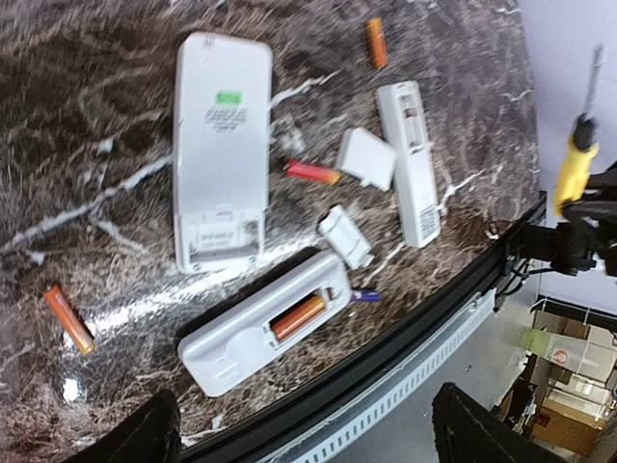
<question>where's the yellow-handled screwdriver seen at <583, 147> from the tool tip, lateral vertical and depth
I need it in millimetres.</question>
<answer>right 153; up 77; forward 77</answer>
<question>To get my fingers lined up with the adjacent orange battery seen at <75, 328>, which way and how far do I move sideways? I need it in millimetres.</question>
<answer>left 126</answer>
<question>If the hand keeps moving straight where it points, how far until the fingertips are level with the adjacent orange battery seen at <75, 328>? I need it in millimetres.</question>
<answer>51</answer>
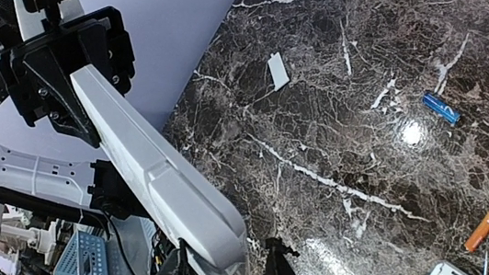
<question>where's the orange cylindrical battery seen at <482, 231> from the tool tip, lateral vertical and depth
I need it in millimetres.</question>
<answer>right 196; down 74; forward 50</answer>
